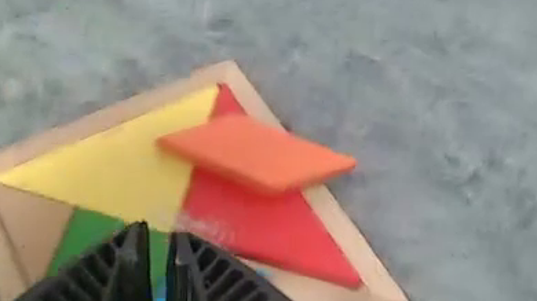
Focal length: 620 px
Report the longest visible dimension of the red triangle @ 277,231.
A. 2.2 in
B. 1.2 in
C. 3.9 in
A. 2.2 in
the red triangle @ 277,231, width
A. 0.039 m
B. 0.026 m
B. 0.026 m
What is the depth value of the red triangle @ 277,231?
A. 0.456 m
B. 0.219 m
B. 0.219 m
